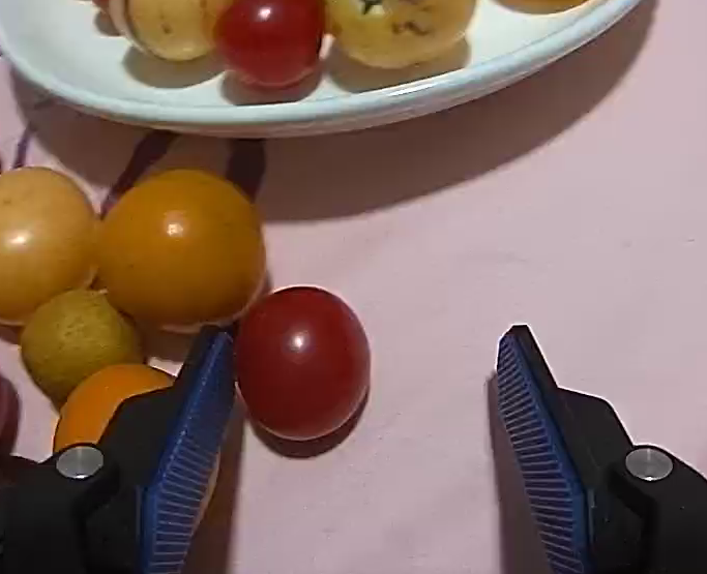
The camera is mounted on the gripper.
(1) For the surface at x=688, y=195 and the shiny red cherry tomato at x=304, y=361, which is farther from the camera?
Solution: For the surface at x=688, y=195 versus the shiny red cherry tomato at x=304, y=361, the deeper object is the surface at x=688, y=195.
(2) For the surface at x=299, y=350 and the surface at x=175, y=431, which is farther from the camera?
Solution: For the surface at x=299, y=350 versus the surface at x=175, y=431, the deeper object is the surface at x=299, y=350.
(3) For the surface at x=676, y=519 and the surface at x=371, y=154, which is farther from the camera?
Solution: For the surface at x=676, y=519 versus the surface at x=371, y=154, the deeper object is the surface at x=371, y=154.
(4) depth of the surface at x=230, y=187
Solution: The surface at x=230, y=187 is at a depth of 136 millimeters.
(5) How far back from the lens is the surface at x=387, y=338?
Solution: Looking through the camera, the surface at x=387, y=338 is about 146 millimeters away.
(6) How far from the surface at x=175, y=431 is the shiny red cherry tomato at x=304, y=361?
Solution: The Euclidean distance from the shiny red cherry tomato at x=304, y=361 to the surface at x=175, y=431 measures 36 millimeters.
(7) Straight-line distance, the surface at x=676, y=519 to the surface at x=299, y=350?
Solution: The Euclidean distance from the surface at x=676, y=519 to the surface at x=299, y=350 measures 75 millimeters.
